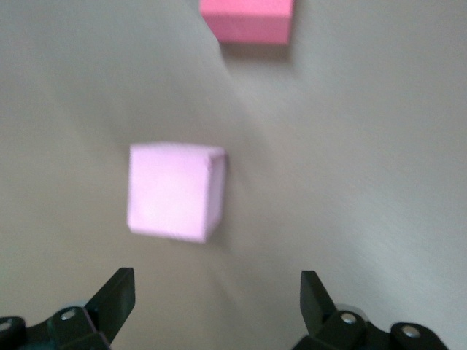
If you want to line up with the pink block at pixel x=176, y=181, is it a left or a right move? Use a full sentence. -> From the hand's current position, the pink block at pixel x=176, y=181 is to the left.
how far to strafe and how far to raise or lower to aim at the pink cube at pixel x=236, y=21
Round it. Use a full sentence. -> Before approaching the pink cube at pixel x=236, y=21, the arm must first move 0.01 metres to the right and 0.16 metres up.
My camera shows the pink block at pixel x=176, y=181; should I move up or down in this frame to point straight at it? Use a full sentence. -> To point straight at the pink block at pixel x=176, y=181, the robot's hand shifts in its camera picture up.
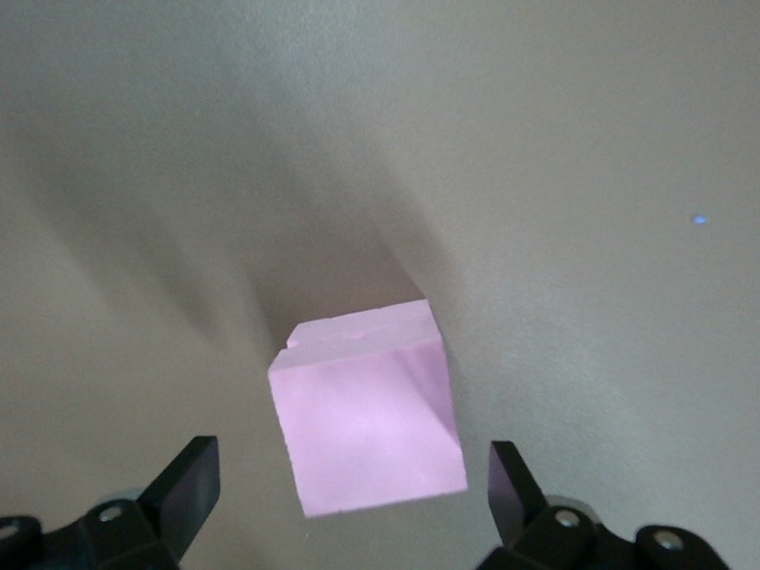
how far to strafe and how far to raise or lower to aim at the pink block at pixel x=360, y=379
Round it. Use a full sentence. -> Before approaching the pink block at pixel x=360, y=379, the arm must first move 0.00 metres to the right and 0.03 metres up.
